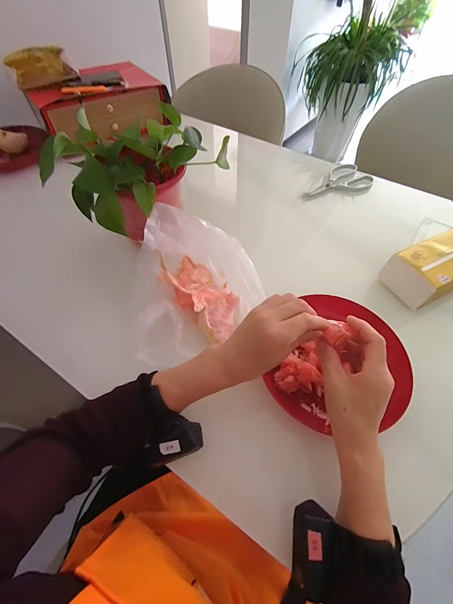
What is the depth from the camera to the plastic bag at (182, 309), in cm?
43.1
